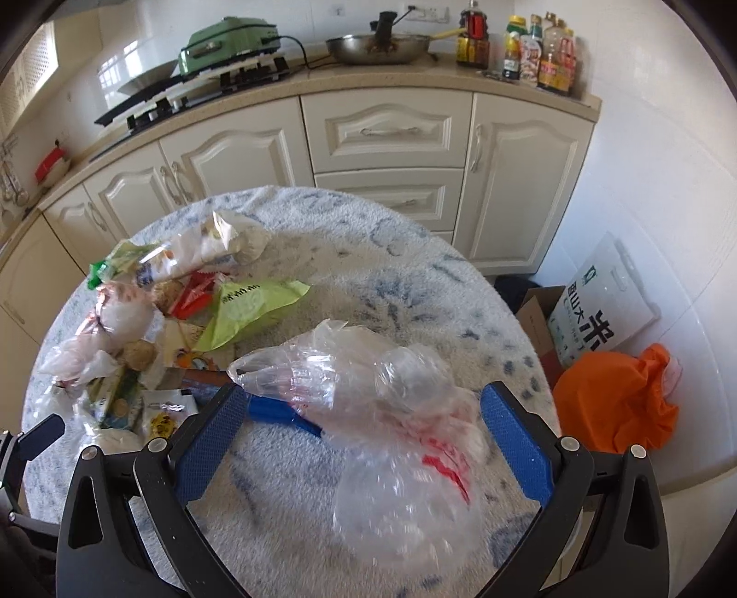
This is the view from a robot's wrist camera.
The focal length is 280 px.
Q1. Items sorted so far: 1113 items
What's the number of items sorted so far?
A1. So far, 1113 items have been sorted.

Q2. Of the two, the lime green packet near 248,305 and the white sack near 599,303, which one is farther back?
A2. the white sack

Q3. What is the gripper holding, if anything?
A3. Nothing that I can see.

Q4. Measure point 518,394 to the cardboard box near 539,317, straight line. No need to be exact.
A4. about 0.73 m

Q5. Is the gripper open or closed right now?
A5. It's open.

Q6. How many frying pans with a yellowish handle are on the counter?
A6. There is one on the counter.

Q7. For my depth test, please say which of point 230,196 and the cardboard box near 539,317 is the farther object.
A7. the cardboard box near 539,317

